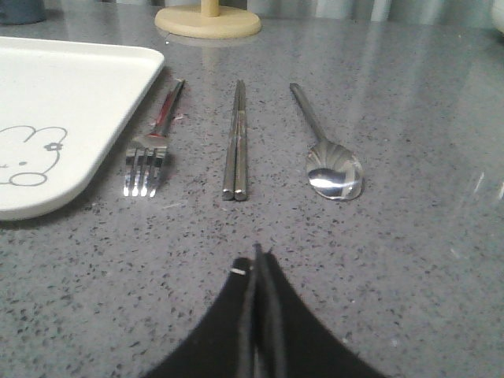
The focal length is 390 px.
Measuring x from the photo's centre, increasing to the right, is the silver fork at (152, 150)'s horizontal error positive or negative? negative
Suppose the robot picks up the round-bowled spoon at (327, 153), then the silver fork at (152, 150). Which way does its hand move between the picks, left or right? left
